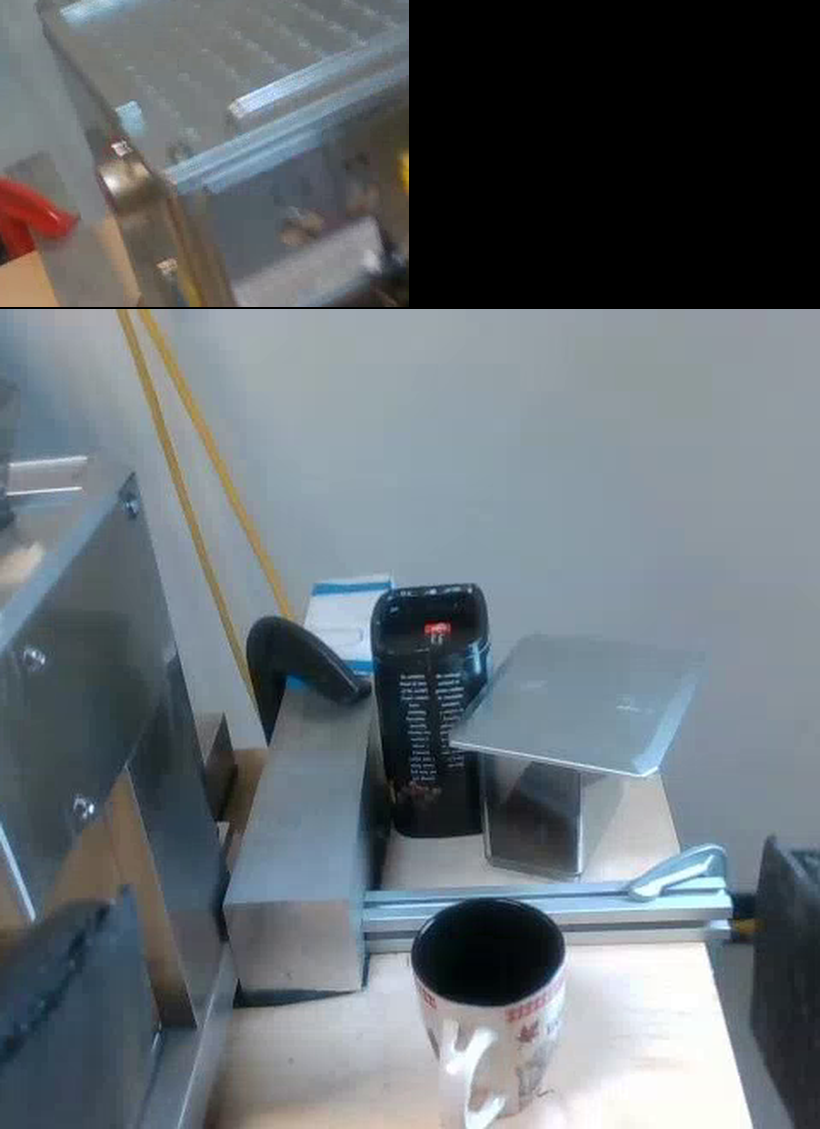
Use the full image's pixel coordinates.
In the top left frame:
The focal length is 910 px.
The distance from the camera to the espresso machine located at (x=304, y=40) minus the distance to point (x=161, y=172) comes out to 6 cm.
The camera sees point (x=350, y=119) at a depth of 37 cm.
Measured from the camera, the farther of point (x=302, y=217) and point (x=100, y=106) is point (x=100, y=106).
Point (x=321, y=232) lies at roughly 39 cm from the camera.
